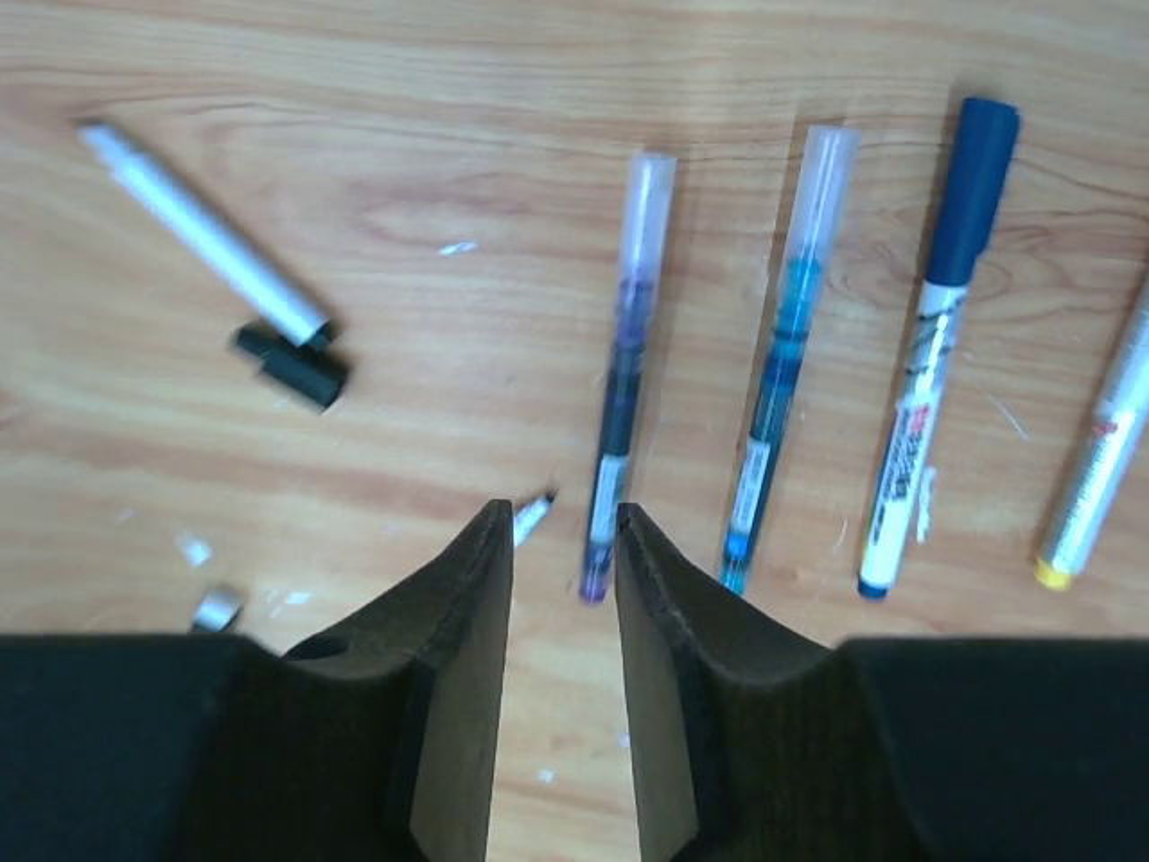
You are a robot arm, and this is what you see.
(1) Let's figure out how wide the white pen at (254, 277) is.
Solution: 1.2 cm.
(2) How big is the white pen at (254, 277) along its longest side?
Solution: 8.9 cm.
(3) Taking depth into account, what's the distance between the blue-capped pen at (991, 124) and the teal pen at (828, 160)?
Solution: 3.5 cm.
